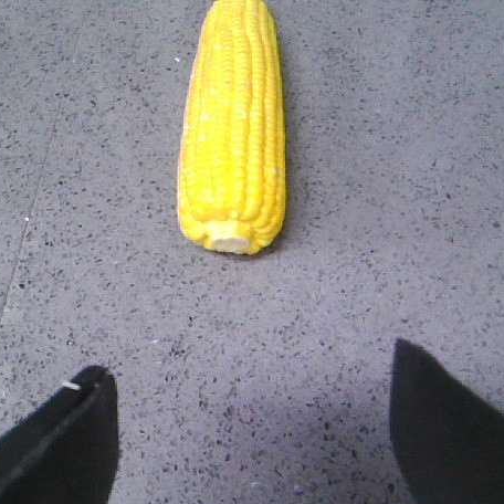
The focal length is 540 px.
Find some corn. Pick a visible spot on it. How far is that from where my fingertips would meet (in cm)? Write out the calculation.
Where the fingertips would meet: at (260, 401), depth ≈ 11.7 cm
Corn: at (231, 198), depth ≈ 23.7 cm
Ahead = object depth - fingertip depth = 23.7 - 11.7 = 12.0 cm
Right of the fingertips ≈ -0.9 cm
Down from the fingertips ≈ -5.6 cm
Total distance = sqrt(ahead^2 + right^2 + down^2) = sqrt(12.0^2 + (-0.9)^2 + (-5.6)^2) = 13.3 cm
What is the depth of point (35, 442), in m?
0.08
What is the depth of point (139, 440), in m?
0.23
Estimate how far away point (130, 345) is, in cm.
24.9
